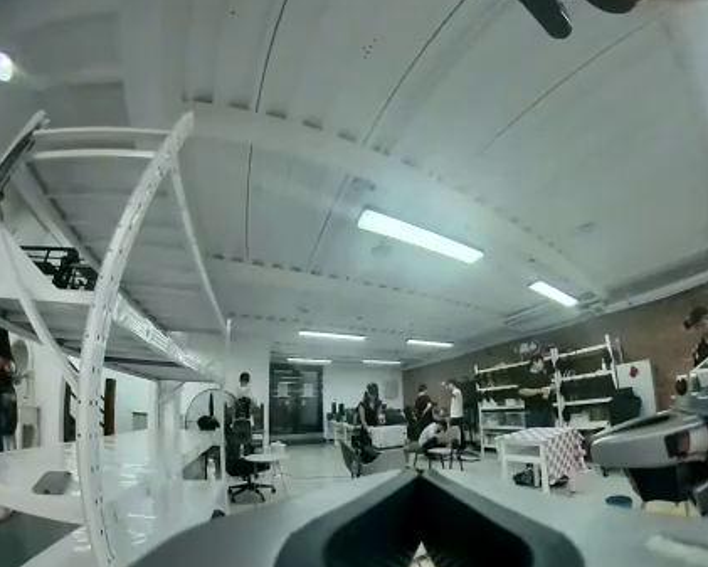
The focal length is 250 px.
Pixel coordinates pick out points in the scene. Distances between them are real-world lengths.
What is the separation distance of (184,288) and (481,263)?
9.781 feet

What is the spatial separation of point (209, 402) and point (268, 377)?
2.770 metres

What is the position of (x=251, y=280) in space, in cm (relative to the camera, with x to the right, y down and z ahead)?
(-130.7, -7.1, 330.4)

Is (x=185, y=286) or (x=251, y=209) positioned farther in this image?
(x=251, y=209)

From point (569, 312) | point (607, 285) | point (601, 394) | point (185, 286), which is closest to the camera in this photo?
point (185, 286)

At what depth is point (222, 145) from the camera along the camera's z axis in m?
1.779

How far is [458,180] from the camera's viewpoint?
193.7 cm

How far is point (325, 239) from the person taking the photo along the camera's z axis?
2.807 m

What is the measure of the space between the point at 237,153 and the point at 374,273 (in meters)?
2.091

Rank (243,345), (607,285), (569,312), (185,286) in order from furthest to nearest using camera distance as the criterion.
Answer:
1. (243,345)
2. (569,312)
3. (607,285)
4. (185,286)

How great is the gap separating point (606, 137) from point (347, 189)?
2.028 m

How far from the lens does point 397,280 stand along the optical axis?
3.532 m

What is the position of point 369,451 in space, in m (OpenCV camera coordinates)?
(0.105, 2.037, 2.672)

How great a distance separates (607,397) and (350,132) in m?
4.601

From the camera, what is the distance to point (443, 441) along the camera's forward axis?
10.456 feet

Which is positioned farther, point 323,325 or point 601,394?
point 323,325

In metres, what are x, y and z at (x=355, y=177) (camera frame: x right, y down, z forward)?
(-0.007, -0.843, 2.048)

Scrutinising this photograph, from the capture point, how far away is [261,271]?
3.308 m

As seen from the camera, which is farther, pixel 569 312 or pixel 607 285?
pixel 569 312

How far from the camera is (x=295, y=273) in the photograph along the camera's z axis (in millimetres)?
3413

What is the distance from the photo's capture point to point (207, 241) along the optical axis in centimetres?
281.0

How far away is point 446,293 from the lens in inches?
149.75

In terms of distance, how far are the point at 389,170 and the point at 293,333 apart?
4.285 meters
